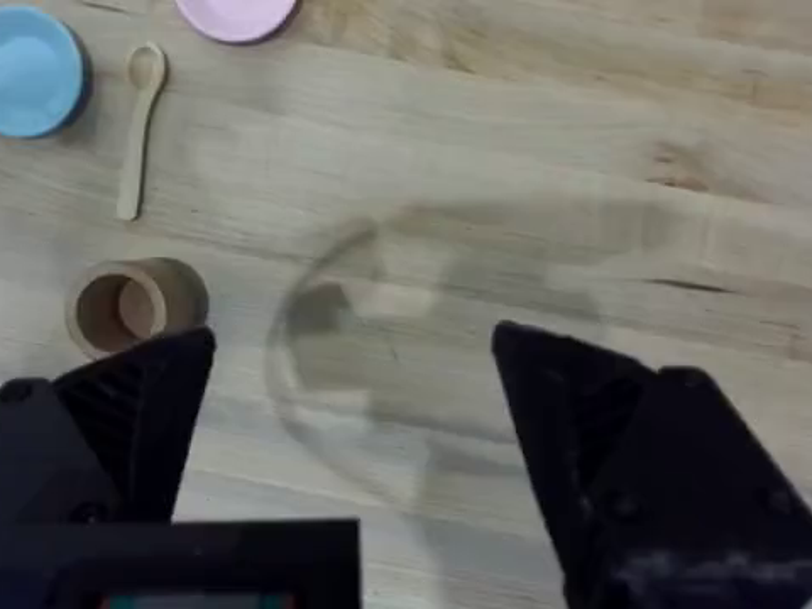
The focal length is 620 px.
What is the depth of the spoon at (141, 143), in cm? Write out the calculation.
Actual size ≈ 11.1 cm
Endpoints: (136, 219), (149, 41)
Apparent size = √((149 − 136)² + (219 − 41)²) = 178 px
Depth = focal length × actual size ÷ apparent size = 620 × 11.1 ÷ 178 = 38.7 cm
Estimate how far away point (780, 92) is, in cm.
37.4
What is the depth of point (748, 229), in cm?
38.1
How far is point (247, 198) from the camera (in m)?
0.391
